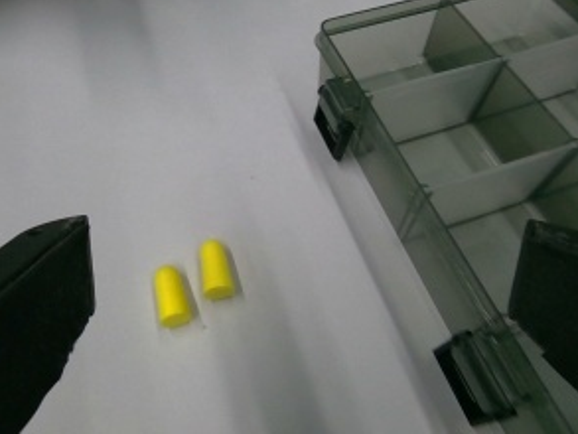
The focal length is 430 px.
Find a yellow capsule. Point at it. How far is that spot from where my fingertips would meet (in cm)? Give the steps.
Where the fingertips would meet: pixel (291, 222), depth ~ 11.2 cm
Yellow capsule: pixel (172, 298), depth ~ 16.9 cm
Forward = object depth - fingertip depth = 16.9 - 11.2 = 5.7 cm
Right of the fingertips ~ -4.2 cm
Down from the fingertips ~ 3.4 cm
Straight-line distance = sqrt(forward**2 + right**2 + down**2) = sqrt(5.7**2 + (-4.2)**2 + 3.4**2) = 7.9 cm
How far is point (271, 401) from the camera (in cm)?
15.8
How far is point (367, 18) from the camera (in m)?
0.201
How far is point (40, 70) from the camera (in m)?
0.259
